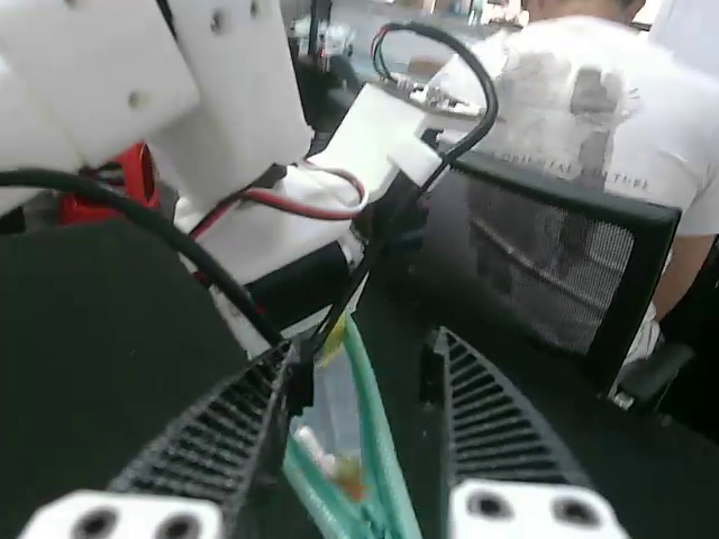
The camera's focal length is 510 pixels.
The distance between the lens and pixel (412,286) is 596mm.
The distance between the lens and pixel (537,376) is 489mm.
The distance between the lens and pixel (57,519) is 70mm.
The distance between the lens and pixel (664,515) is 375mm.
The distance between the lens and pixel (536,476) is 83mm.
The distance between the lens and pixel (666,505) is 383mm.
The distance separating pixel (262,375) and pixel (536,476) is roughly 56mm.
